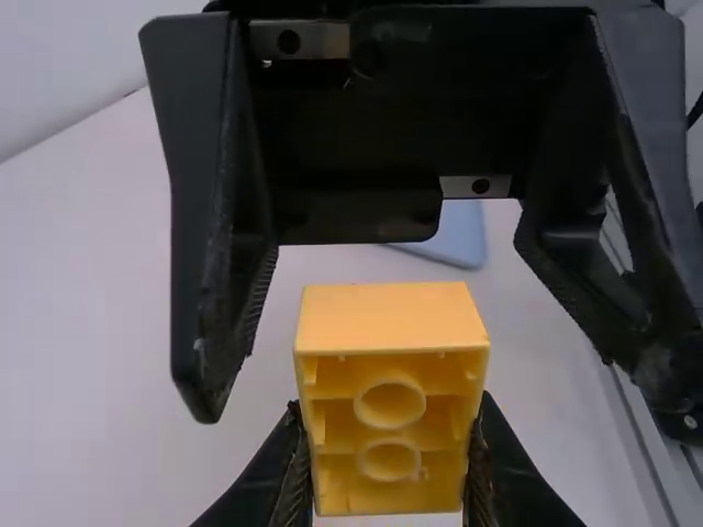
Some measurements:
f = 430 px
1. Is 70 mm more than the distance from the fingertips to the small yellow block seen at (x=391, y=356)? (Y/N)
Y
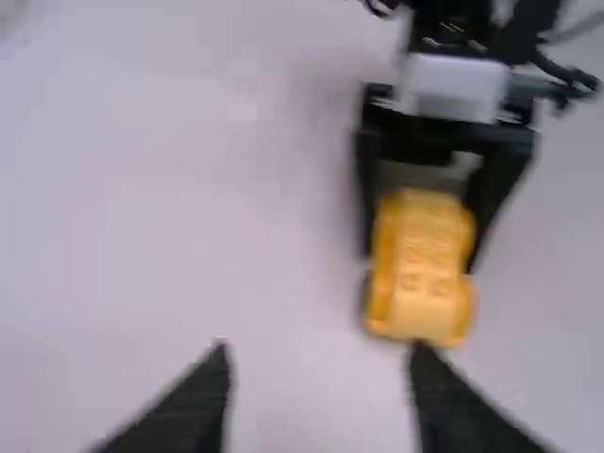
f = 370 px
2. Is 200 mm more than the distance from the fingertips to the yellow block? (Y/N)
Y
